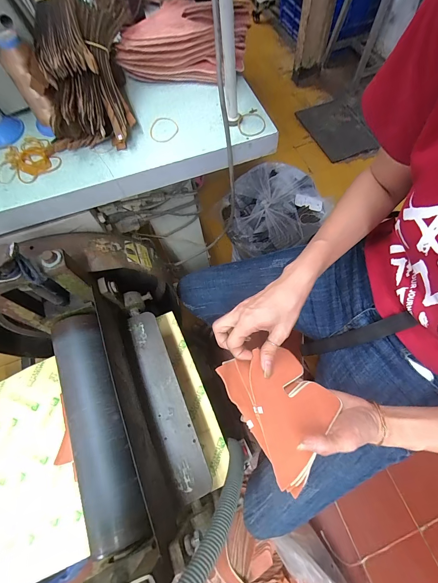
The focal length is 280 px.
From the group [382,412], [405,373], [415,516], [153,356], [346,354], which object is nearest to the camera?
[382,412]

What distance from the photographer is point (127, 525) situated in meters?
0.321

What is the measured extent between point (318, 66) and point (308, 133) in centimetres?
53.9

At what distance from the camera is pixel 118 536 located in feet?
1.029

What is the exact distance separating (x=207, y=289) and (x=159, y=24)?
0.477 meters

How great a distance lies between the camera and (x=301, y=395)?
33.5 centimetres

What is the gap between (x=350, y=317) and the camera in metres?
0.432

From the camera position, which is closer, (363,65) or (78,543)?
(78,543)

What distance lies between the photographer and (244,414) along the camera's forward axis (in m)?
0.314

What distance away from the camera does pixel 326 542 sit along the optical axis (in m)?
0.782

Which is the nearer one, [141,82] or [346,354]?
[346,354]

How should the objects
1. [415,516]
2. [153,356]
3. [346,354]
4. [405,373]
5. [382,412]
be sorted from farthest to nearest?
1. [415,516]
2. [153,356]
3. [346,354]
4. [405,373]
5. [382,412]

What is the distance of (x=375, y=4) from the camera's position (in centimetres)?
155.4

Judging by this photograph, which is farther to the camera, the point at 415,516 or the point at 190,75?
the point at 415,516

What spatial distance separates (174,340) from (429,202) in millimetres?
463

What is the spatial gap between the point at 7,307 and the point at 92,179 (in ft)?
0.688

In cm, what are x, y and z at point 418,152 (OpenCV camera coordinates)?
(17.7, -12.2, 23.9)

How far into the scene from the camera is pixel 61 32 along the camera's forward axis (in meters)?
0.372

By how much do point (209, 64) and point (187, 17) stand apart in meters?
0.089

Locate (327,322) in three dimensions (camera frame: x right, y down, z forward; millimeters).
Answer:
(188, 55, 464)

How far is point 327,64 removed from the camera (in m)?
1.712

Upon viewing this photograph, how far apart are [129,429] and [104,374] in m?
0.085

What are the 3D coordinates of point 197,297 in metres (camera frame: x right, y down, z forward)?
(-0.046, 0.016, 0.632)
